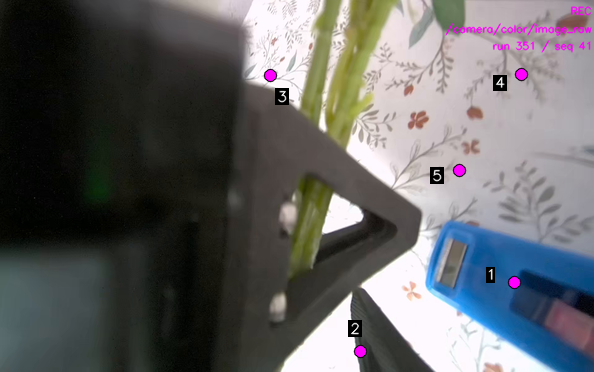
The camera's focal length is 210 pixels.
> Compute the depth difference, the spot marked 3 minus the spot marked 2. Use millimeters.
Approximately 242 mm
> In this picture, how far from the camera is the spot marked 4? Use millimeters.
Approximately 153 mm
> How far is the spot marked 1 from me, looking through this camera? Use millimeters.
Approximately 113 mm
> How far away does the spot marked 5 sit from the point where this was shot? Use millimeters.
Approximately 163 mm
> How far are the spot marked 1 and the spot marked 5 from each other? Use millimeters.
Approximately 78 mm
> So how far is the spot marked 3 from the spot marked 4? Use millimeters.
Approximately 281 mm
